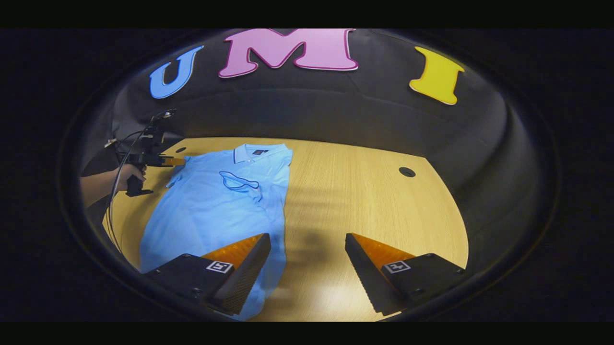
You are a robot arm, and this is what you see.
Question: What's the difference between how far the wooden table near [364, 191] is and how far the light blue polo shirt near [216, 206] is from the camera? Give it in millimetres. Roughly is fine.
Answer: Around 67 mm

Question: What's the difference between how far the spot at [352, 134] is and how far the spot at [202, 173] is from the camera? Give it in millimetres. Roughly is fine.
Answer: Around 130 mm

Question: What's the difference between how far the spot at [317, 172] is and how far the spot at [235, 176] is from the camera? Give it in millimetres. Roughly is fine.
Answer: Around 60 mm

